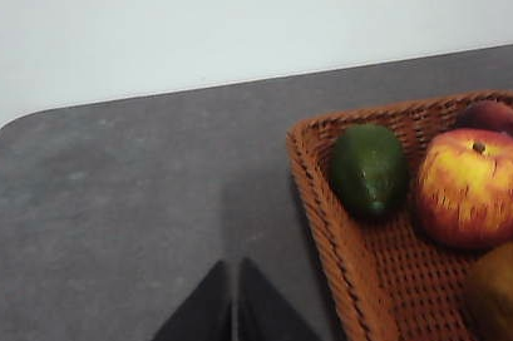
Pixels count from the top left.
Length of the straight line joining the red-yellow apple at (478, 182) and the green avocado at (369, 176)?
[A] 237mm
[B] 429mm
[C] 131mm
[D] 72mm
D
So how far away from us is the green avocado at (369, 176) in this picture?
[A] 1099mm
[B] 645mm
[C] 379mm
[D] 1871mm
C
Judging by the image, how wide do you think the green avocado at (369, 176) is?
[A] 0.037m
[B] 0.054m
B
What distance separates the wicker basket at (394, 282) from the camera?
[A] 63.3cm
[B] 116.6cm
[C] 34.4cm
C
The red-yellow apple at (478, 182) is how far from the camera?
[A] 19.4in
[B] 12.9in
B
